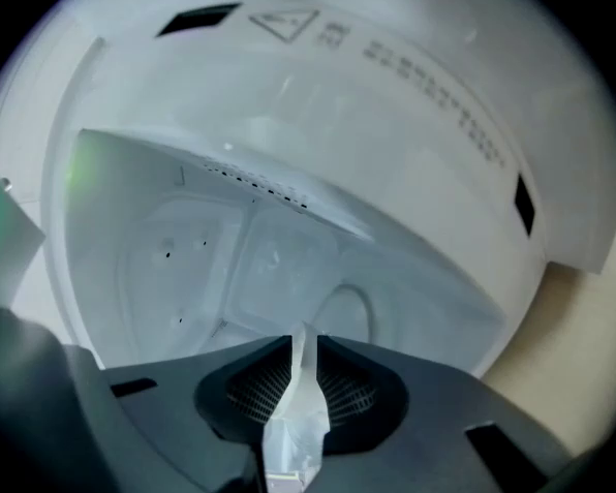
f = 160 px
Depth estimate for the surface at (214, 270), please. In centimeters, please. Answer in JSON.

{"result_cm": 22.5}

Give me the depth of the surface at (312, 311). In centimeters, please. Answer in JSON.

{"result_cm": 28.4}

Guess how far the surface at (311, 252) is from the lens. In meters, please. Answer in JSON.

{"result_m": 0.291}

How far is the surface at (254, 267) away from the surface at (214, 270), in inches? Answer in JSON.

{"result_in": 3.2}

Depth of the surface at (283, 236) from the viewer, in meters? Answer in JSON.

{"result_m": 0.285}

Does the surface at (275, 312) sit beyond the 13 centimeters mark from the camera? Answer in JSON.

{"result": true}

